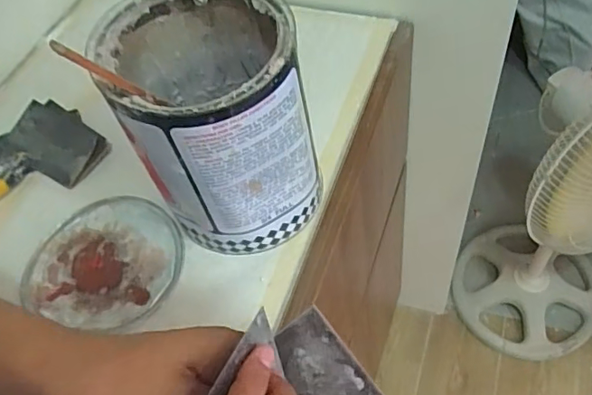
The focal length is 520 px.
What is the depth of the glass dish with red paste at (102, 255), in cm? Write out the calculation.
Endpoints: (24, 269), (182, 269)
Actual size ~ 15.8 cm
Size in pixels = 182 - 24 = 158 px
Depth = focal length * actual size / size in pixels = 520 * 15.8 / 158 = 52.0 cm
